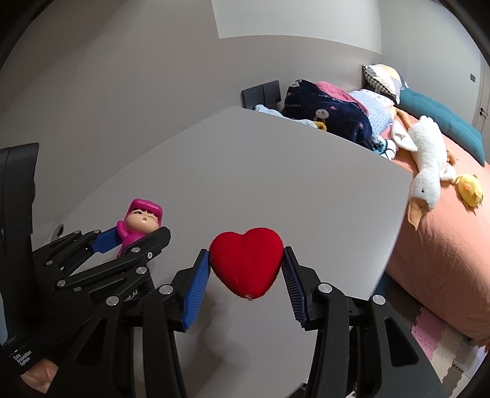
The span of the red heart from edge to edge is 4.1 cm.
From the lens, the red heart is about 10.5 cm away.
